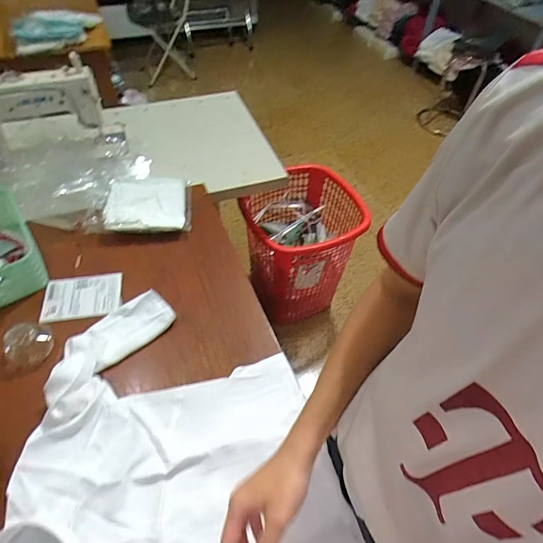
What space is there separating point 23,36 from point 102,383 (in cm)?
140.5

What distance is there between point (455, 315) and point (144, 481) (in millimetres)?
531

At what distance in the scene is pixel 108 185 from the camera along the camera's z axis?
994 mm

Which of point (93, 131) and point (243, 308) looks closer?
point (243, 308)

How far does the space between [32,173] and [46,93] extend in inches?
8.31

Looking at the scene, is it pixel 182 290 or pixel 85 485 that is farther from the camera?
pixel 182 290

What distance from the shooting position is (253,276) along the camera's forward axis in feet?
4.801

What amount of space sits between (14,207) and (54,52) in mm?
723

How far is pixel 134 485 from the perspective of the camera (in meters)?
0.574

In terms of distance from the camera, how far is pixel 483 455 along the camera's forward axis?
0.863 ft

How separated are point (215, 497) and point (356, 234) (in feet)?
3.063

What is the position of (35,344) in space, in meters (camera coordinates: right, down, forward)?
(-0.432, 0.134, 0.693)

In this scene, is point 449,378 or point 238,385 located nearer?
point 449,378

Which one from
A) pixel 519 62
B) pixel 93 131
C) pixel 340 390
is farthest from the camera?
pixel 93 131

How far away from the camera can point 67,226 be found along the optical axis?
2.898 ft

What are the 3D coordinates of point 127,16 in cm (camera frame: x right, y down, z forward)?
(-76.8, -136.3, 202.5)

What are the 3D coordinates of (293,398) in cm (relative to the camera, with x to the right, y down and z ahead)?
(3.9, 22.5, 67.3)

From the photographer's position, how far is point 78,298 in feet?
2.585

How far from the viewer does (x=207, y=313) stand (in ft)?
2.552

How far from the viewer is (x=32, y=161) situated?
103.2 centimetres

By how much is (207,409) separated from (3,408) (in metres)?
0.346

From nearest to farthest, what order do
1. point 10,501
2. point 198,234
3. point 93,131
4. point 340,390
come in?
1. point 340,390
2. point 10,501
3. point 198,234
4. point 93,131

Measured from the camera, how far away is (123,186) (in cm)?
98.5
